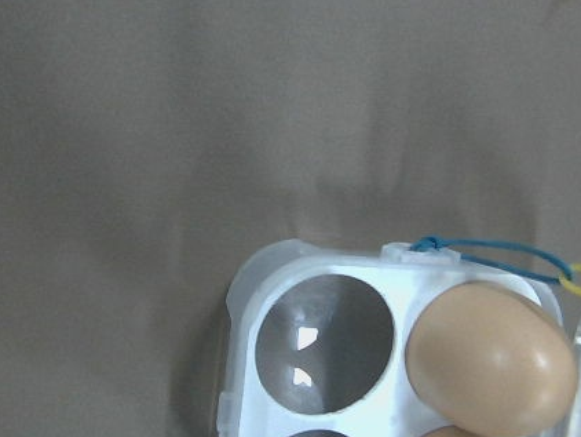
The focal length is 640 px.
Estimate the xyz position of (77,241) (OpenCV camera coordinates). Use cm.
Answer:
(-6.2, 0.7, 18.7)

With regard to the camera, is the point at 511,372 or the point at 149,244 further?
the point at 149,244

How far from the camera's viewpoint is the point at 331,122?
0.203 meters

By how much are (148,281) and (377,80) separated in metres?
0.096

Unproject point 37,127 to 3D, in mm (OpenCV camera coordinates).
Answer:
(-70, -25, 180)

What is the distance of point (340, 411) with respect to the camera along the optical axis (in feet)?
0.603

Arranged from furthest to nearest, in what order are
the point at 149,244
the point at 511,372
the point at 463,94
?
the point at 463,94 > the point at 149,244 > the point at 511,372

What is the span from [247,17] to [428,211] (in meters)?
0.087

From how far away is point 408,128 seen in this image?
0.210 meters

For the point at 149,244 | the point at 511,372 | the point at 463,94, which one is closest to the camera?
the point at 511,372

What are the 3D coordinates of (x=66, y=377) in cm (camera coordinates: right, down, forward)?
(-6.6, 4.7, 19.2)

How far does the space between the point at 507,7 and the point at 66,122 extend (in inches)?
5.76

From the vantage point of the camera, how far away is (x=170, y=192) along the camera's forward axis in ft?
0.631

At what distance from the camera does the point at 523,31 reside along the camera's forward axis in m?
0.217

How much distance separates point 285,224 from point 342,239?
20 mm

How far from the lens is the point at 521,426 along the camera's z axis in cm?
17.2

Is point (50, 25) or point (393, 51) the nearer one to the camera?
point (50, 25)

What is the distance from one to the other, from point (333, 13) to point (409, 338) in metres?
0.101

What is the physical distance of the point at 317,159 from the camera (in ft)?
0.667

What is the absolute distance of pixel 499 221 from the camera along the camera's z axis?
0.739 feet

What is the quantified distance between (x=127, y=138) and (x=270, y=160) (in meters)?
0.043

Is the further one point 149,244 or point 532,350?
point 149,244

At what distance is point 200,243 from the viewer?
0.197m
